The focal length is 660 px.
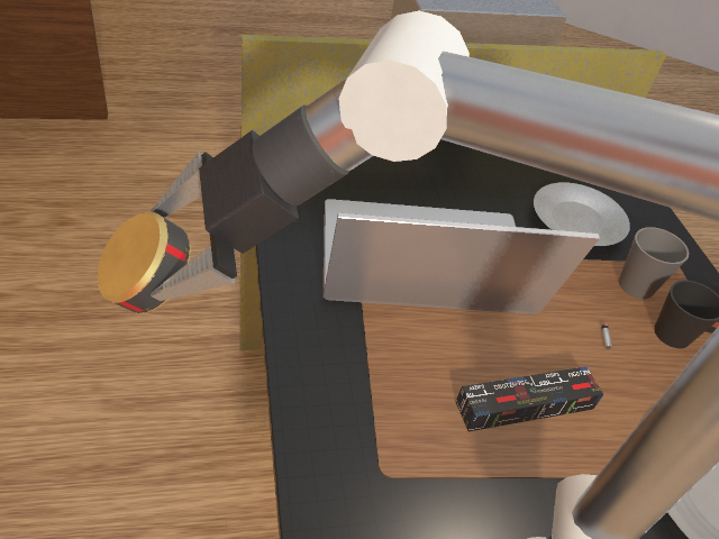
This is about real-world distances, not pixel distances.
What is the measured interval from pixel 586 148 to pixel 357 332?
0.631 metres

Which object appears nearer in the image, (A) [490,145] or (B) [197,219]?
(A) [490,145]

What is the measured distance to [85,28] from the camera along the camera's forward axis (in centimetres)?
219.9

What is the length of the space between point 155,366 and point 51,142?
1.078 metres

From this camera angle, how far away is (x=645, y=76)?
1.372m

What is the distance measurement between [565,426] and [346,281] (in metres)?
0.367

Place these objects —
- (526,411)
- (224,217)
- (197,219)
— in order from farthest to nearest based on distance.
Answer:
(197,219) → (526,411) → (224,217)

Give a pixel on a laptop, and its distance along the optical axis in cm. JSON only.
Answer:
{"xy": [444, 257], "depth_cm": 92.3}

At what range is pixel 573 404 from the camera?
923 millimetres

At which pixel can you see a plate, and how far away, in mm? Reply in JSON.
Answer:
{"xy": [582, 211], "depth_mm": 1273}

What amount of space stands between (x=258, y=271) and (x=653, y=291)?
64.9 cm

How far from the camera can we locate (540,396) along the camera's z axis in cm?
90.6

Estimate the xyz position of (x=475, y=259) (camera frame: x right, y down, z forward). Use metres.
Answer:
(0.161, -0.013, 0.927)

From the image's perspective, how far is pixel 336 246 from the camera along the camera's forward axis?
2.949 feet

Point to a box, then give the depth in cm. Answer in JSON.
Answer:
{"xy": [527, 398], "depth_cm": 90.2}

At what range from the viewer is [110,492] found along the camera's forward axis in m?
1.479

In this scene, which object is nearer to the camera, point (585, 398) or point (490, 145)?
point (490, 145)

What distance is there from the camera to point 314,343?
38.23 inches

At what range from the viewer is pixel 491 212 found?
3.992ft

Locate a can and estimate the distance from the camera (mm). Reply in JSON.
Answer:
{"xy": [142, 261], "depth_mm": 545}

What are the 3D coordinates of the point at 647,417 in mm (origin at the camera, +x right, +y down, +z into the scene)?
(227, 116, 530)
